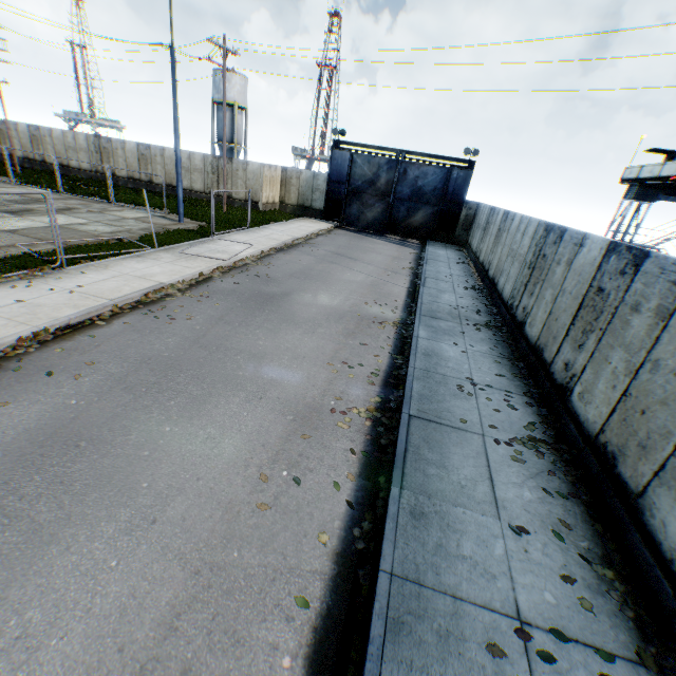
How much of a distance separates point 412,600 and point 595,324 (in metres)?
5.64

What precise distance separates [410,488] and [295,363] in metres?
3.85

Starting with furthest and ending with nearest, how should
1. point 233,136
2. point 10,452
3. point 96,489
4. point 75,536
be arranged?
point 233,136, point 10,452, point 96,489, point 75,536

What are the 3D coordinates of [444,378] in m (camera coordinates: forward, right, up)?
(7.69, 2.42, -0.93)

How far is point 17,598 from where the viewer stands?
3.17m

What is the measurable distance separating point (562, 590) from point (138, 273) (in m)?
12.4

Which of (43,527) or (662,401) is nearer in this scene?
(43,527)

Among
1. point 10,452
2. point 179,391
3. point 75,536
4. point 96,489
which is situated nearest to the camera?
point 75,536

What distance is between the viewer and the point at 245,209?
25.2 metres

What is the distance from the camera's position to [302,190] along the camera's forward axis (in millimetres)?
28859

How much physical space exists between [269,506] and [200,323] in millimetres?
5710

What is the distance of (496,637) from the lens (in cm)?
330

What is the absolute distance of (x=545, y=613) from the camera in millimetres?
3564

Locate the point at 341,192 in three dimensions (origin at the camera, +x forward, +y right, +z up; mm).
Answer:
(28125, 308, 12085)

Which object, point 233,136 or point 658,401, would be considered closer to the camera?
point 658,401

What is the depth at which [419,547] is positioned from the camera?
13.1 ft

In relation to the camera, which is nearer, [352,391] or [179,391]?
[179,391]

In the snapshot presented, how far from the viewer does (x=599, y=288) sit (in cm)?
637

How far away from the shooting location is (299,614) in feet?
11.1

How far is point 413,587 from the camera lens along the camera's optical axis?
141 inches

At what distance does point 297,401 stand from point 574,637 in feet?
15.5

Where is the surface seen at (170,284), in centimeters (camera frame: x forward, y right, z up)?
(1051, -520, 166)

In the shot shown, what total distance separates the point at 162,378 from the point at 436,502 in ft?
17.3
